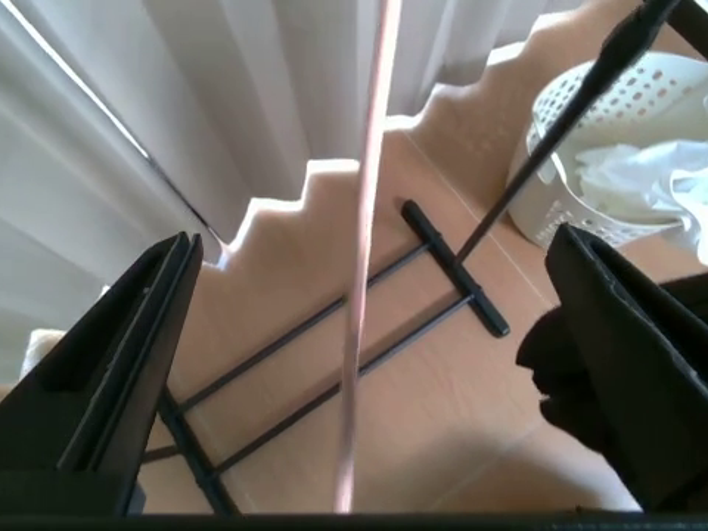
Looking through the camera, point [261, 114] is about 84.8 centimeters away.
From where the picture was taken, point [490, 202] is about 124.8 centimeters away.
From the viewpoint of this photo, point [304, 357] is 114.1 centimeters away.
